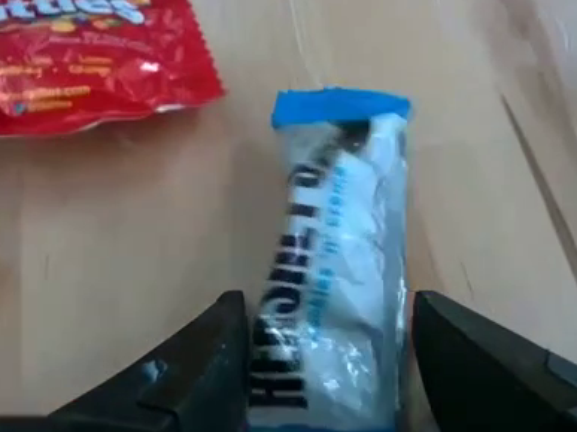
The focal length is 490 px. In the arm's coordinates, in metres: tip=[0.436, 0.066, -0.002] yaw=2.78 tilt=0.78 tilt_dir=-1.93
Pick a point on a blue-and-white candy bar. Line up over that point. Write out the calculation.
Blue-and-white candy bar: at (330, 253)
Where the gripper would land: (345, 320)
Offset right in the image ≈ -0.004 m
Offset up in the image ≈ 0.009 m
Image right, in the arm's axes = (cos(yaw), sin(yaw)) = (cos(2.78), sin(2.78)) = (-0.935, 0.354)
Image up, in the arm's axes = (-sin(yaw), cos(yaw)) = (-0.354, -0.935)
Move = offset right · image right + offset up · image up = -0.004 · (-0.935, 0.354) + 0.009 · (-0.354, -0.935) = (0.001, -0.010) m
New position = tip + move = (0.436, 0.066) + (0.001, -0.010) = (0.437, 0.056) m
Length of the move = √(0.001² + (-0.010)²) = 0.010 m
Lined up before moving (within 0.02 m)? 0.010 < 0.02, so yes
